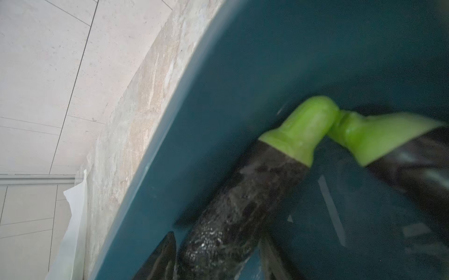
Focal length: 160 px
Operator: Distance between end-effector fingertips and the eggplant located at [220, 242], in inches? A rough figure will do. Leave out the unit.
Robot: 1
